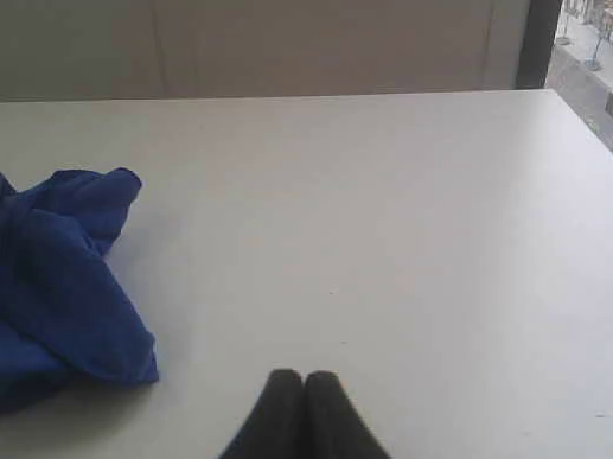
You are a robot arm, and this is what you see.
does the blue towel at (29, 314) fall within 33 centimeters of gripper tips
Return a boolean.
true

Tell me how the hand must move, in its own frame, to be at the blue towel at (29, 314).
14.9 centimeters to the left, 6.9 centimeters down and 19.5 centimeters forward

